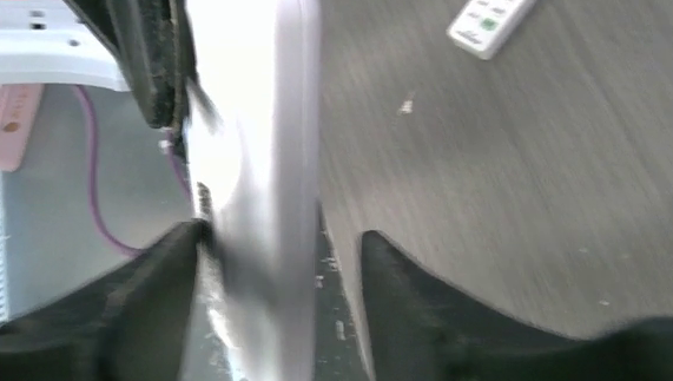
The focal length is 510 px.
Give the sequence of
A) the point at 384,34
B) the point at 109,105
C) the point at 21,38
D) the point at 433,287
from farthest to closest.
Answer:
the point at 109,105 → the point at 384,34 → the point at 21,38 → the point at 433,287

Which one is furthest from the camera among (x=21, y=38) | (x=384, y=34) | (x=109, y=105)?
(x=109, y=105)

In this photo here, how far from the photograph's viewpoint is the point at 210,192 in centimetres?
13.3

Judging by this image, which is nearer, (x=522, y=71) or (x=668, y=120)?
(x=668, y=120)

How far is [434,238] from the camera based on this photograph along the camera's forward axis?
39.8 cm

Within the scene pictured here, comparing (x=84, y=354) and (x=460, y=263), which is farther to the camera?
(x=460, y=263)

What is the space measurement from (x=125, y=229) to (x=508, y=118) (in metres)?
0.407

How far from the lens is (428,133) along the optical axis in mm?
413

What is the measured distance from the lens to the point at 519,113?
38.5 cm

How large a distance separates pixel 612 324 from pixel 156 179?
430 mm

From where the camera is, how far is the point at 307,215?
0.403ft

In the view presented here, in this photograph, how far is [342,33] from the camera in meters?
0.466

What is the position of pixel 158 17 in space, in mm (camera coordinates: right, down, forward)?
(-38, -37, 106)

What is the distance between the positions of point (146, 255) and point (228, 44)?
5.0 cm

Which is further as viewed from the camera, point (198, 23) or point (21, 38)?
point (21, 38)

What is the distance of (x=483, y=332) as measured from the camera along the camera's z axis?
2.95 inches

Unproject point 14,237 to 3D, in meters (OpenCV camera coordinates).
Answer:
(-0.431, 0.064, 0.644)

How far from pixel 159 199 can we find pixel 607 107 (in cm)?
41.4

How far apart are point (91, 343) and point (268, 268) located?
6.7 cm

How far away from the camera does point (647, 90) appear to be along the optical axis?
0.351 meters

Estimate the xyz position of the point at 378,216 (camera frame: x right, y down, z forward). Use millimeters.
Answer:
(33, 21, 420)

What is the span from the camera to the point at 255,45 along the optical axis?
0.318ft
